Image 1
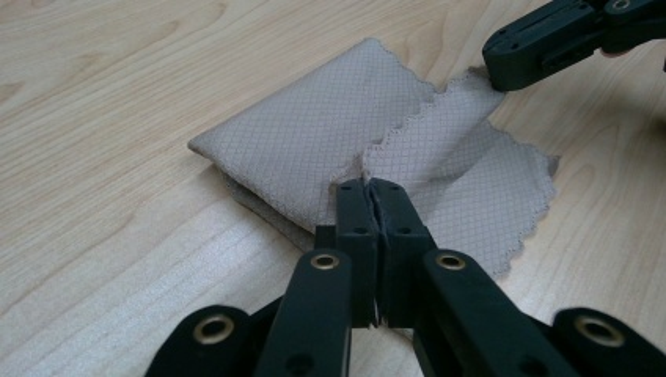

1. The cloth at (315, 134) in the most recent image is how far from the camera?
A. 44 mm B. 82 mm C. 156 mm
C
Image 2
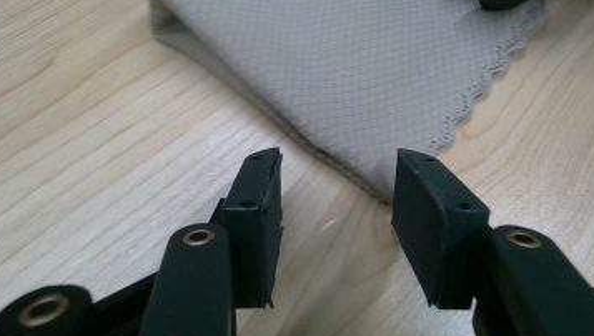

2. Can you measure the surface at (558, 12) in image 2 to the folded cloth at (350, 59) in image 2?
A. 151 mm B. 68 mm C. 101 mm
C
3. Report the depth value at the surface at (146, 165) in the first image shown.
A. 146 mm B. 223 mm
A
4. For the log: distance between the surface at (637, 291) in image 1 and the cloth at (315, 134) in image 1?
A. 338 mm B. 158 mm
B
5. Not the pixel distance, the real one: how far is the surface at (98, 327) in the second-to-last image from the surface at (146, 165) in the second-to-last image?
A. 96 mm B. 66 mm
B
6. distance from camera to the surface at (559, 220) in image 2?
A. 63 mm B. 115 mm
B
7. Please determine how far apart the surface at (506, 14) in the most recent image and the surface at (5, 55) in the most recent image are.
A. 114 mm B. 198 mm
B
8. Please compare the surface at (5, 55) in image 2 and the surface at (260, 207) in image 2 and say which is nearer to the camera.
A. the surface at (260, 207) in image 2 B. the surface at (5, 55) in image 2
A
